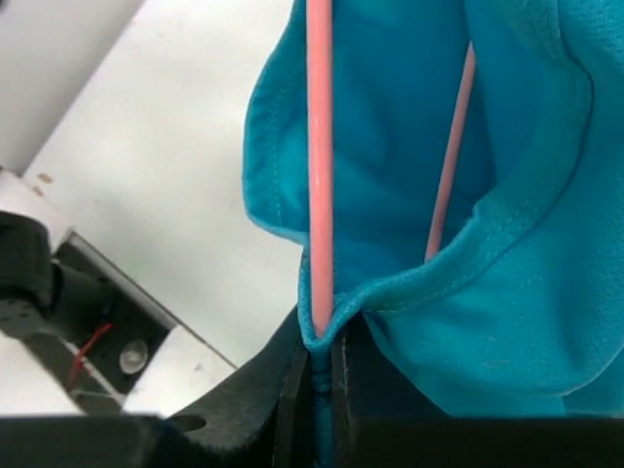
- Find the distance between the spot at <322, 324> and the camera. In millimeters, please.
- The spot at <322, 324> sits about 116 mm away.
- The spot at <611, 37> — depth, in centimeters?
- It's about 10.7 cm away.
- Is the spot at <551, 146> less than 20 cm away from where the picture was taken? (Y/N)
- Y
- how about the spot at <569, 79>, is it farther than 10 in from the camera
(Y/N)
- N
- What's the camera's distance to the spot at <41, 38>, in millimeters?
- Roughly 715 mm from the viewpoint.
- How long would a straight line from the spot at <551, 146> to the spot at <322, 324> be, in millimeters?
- Around 62 mm, point to point.
